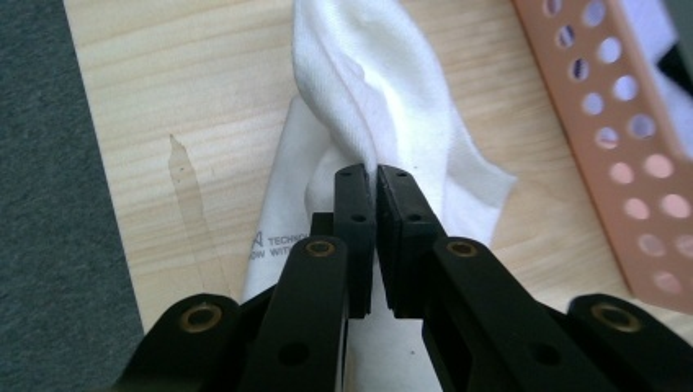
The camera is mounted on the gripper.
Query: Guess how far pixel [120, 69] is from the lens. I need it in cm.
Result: 15.5 cm.
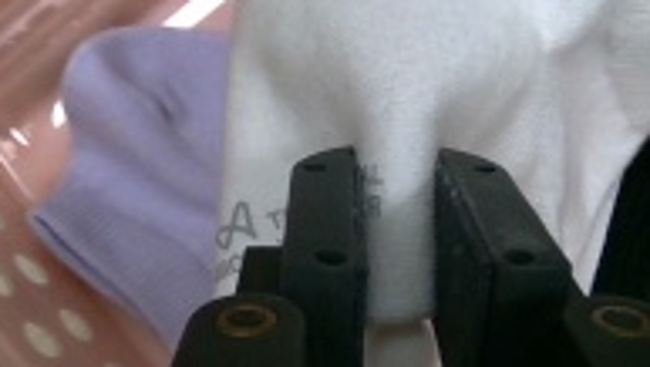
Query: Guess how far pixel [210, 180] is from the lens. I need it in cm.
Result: 16.9 cm.
